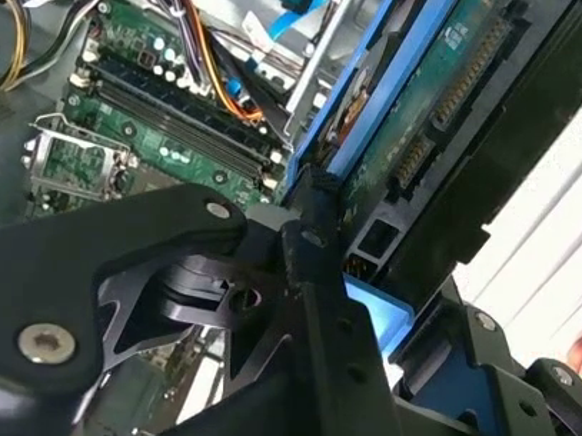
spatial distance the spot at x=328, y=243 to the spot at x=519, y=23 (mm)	58
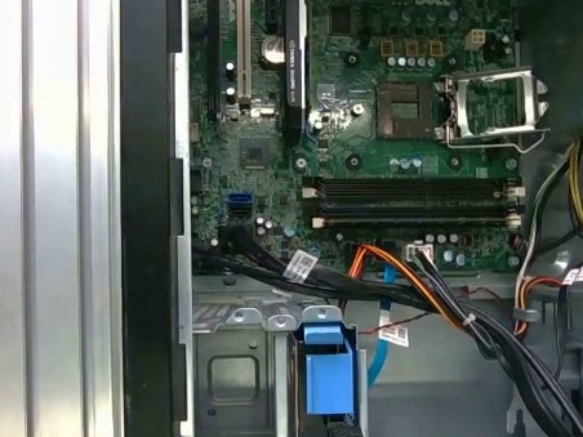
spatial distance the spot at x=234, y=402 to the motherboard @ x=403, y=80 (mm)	267
